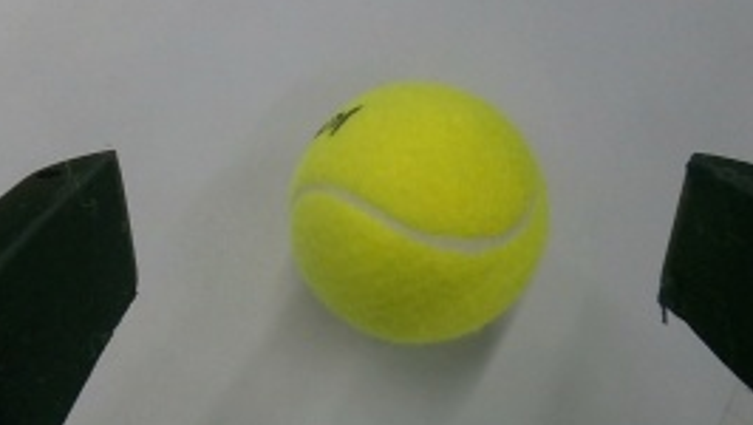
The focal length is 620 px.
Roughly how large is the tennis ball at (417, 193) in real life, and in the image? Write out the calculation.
Actual span ≈ 6.2 cm
Opposite edges: (417, 83), (417, 341)
Span in the image = 341 - 83 = 258 px
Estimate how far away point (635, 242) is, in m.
0.205
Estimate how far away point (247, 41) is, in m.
0.217
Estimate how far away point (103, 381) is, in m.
0.173
